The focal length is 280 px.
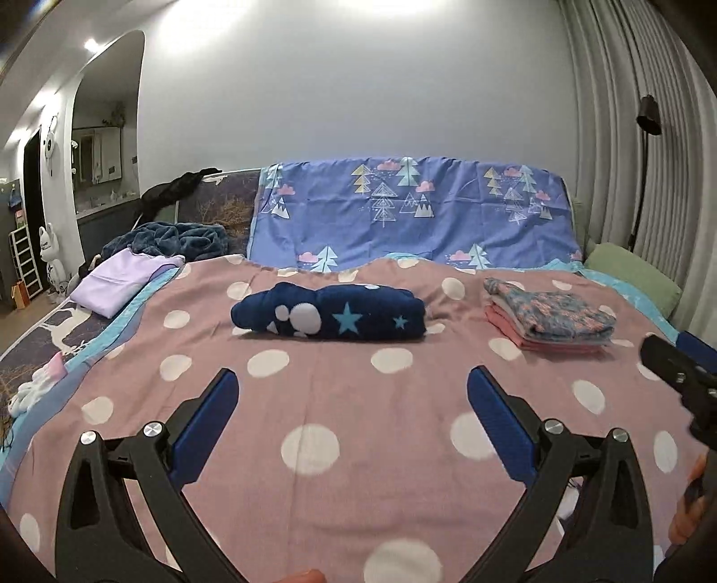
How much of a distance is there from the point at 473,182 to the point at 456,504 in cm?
116.0

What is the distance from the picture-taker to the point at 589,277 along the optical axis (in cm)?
77.5

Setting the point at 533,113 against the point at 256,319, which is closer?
the point at 256,319

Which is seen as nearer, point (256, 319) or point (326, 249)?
point (256, 319)

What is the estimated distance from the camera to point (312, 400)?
0.35m

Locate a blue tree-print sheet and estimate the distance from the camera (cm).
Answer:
(412,211), 105.4 cm

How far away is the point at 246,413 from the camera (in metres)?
0.32

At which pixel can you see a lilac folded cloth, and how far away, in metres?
(121, 280), 0.587 metres

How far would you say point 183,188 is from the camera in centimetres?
107.6

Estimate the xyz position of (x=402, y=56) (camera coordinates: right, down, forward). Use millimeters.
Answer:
(230, -1144, 965)

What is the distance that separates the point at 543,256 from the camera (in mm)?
957

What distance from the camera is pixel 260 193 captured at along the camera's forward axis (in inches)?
42.95

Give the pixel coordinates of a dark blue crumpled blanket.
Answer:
(175, 240)

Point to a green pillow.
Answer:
(632, 274)

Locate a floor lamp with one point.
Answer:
(645, 148)

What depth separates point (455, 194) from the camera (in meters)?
1.05

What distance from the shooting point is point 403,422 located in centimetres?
30.9

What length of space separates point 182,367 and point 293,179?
0.92m

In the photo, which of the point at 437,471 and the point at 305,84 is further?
the point at 305,84

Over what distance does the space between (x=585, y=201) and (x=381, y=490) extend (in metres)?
1.72

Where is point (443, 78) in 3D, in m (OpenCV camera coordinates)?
(0.430, -1.036, 0.994)

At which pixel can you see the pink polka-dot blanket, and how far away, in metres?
(314,404), 0.342 metres

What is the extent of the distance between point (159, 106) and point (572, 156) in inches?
97.88
